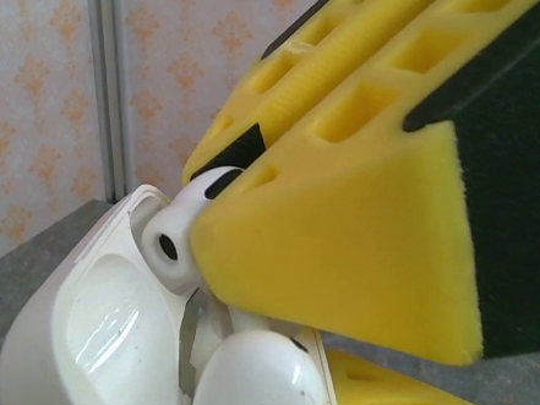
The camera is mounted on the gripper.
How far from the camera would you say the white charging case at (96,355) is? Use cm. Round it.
6 centimetres
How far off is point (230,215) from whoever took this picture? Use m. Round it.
0.06 metres
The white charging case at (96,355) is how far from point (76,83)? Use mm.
716 millimetres
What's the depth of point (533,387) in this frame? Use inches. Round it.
20 inches
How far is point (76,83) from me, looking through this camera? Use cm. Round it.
69 centimetres
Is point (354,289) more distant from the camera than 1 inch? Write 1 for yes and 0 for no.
1
